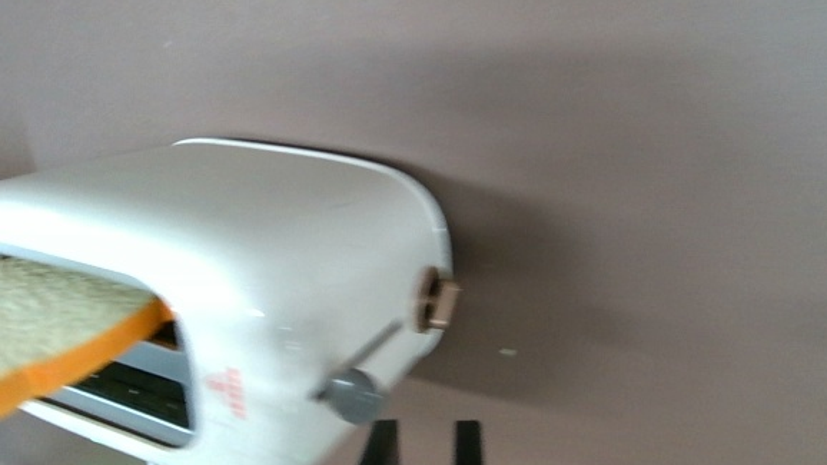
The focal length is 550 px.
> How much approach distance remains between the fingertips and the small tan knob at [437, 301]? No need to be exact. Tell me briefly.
Estimated 165 millimetres.
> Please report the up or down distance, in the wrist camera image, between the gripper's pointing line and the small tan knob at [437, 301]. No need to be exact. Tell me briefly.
Should be 3 millimetres up.
